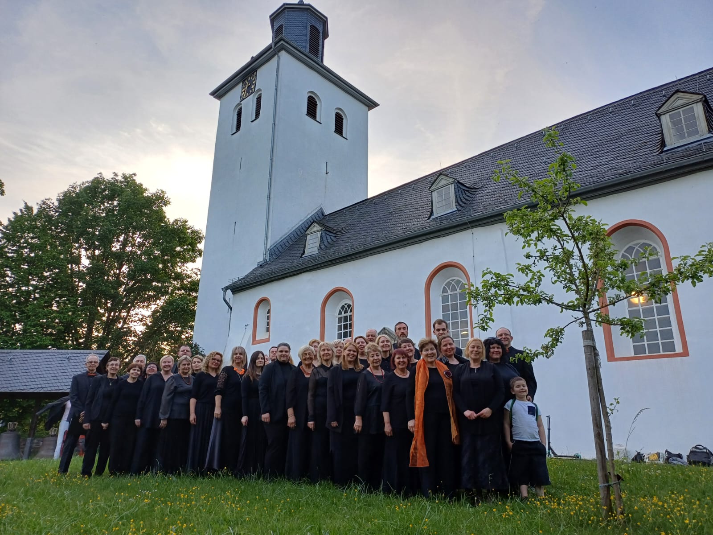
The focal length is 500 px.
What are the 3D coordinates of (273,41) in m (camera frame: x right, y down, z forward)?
(-3.83, -10.48, 23.34)

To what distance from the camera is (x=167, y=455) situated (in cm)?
711

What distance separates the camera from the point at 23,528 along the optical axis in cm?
395

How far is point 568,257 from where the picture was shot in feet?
14.6

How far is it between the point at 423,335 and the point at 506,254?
2879mm

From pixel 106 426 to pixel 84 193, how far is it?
72.6 feet

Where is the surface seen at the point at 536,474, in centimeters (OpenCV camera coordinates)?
(175, 200, 489)

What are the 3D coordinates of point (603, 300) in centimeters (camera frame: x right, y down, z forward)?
(270, 36, 550)

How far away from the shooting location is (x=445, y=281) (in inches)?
504

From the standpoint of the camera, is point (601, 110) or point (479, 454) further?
point (601, 110)

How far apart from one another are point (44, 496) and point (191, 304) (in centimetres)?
2179

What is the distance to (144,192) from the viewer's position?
27.4 m

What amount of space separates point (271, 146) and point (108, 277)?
35.4 feet

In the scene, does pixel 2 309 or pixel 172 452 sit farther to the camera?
pixel 2 309

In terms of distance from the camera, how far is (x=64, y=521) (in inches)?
162

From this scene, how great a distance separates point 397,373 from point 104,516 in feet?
10.0

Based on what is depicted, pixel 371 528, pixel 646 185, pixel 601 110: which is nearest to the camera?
pixel 371 528

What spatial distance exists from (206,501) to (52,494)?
73.6 inches

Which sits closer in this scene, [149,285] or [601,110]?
[601,110]

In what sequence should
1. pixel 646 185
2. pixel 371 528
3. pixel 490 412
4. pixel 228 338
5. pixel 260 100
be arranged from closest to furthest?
pixel 371 528, pixel 490 412, pixel 646 185, pixel 228 338, pixel 260 100

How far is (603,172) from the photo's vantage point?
35.4 ft

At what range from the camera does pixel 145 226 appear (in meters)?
26.4

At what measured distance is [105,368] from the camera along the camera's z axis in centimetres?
1194
